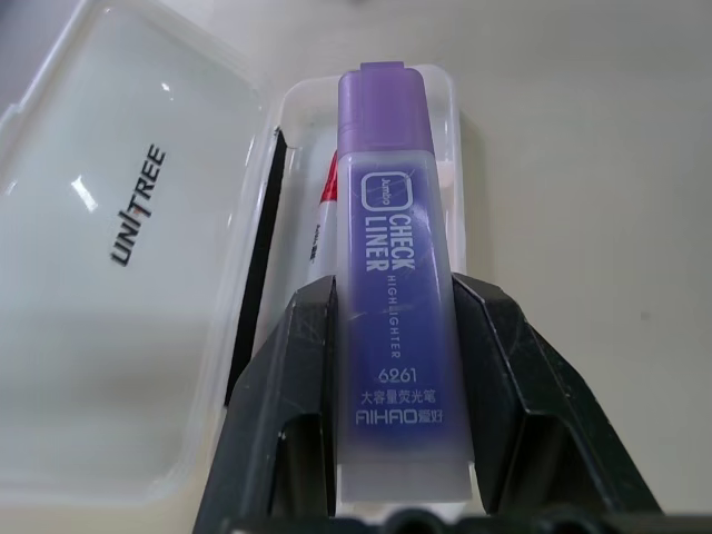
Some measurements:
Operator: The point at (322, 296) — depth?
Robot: Approximately 8.4 cm.
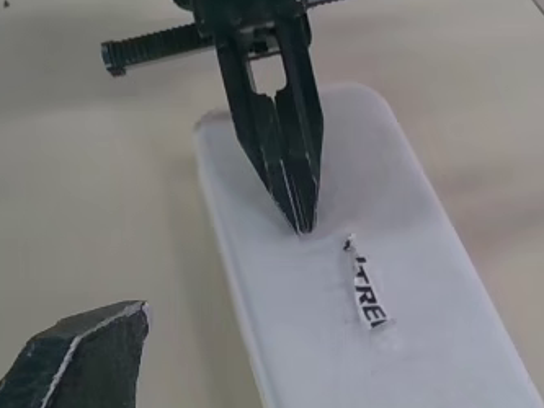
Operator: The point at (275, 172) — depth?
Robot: Approximately 23.7 cm.
